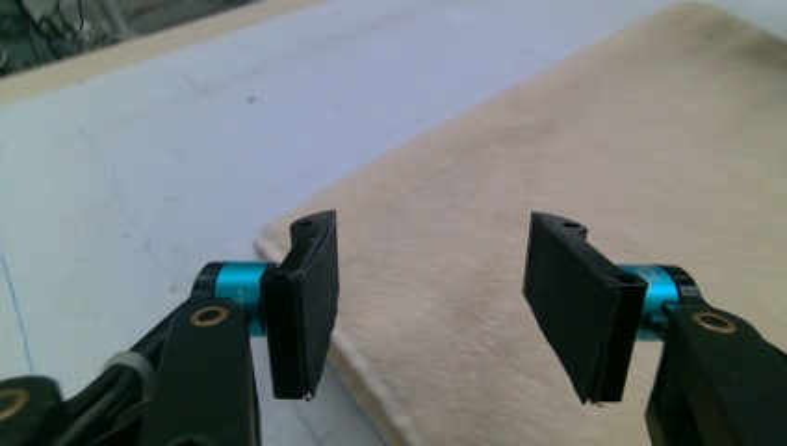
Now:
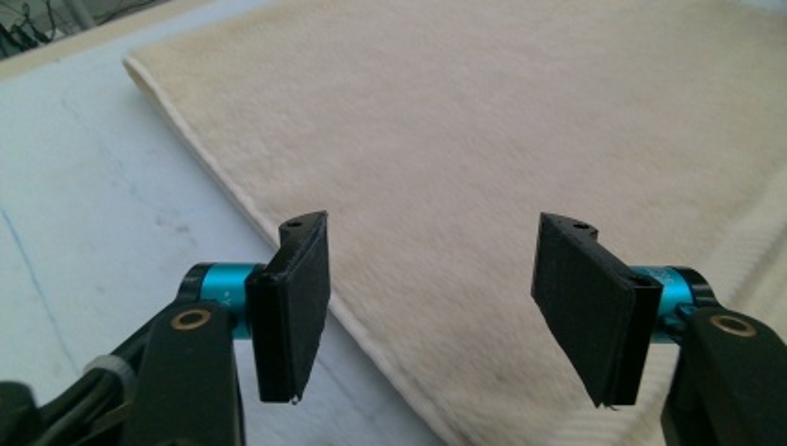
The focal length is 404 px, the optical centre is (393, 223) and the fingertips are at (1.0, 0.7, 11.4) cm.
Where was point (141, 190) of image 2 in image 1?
[157, 247]
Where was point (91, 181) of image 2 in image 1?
[103, 230]
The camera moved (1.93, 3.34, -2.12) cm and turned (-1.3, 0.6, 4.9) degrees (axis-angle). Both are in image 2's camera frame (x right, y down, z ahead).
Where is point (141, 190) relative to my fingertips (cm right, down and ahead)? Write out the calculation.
Same point in image 1: (157, 247)
Lens distortion: small
Without the rotation = (157, 247) rotated by (1.3, -0.6, -4.9) degrees = (154, 258)
Parallax in y = 258 - 190 = 68 px
Pixels from centre = 258 - 223 = 35 px
Depth = (focal length * move down - pixels from centre * move ahead) / parallax = (404 * 3.34 - 35 * (-2.12)) / 68 = (1349.36 - (-74.2)) / 68 = 1423.56 / 68 = 20.9 cm
Right of the camera = (x - centre x) * depth / focal length = (141 - 393) * 20.9 / 404 = -13.0 cm
Down from the camera = (y - centre y) * depth / focal length = (190 - 223) * 20.9 / 404 = -1.7 cm
From the fingertips = (right, down, depth) - fingertips = (-13.0, -1.7, 20.9) - (1.0, 0.7, 11.4) = (-14.0, -2.4, 9.5) cm
Between the fingers? no
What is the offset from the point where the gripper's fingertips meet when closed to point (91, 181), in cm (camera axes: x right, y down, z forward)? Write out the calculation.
Same point in image 1: (103, 230)
Lens distortion: small
Without the rotation = (103, 230) rotated by (1.3, -0.6, -4.9) degrees = (98, 246)
Parallax in y = 246 - 181 = 65 px
Pixels from centre = 246 - 223 = 23 px
Depth = (focal length * move down - pixels from centre * move ahead) / parallax = (404 * 3.34 - 23 * (-2.12)) / 65 = (1349.36 - (-48.76)) / 65 = 1398.12 / 65 = 21.5 cm
Right of the camera = (x - centre x) * depth / focal length = (91 - 393) * 21.5 / 404 = -16.1 cm
Down from the camera = (y - centre y) * depth / focal length = (181 - 223) * 21.5 / 404 = -2.2 cm
From the fingertips = (right, down, depth) - fingertips = (-16.1, -2.2, 21.5) - (1.0, 0.7, 11.4) = (-17.1, -2.9, 10.1) cm
Between the fingers? no
